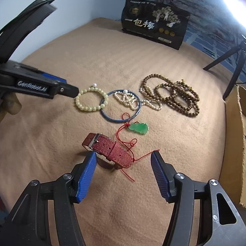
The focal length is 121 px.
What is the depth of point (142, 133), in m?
0.181
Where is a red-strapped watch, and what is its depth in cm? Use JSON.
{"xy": [110, 148], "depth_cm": 11.2}
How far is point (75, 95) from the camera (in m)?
0.177
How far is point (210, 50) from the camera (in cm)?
41.2
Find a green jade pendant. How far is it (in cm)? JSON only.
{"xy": [139, 128], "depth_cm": 18.2}
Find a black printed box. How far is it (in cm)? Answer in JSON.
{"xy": [155, 29], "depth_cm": 30.6}
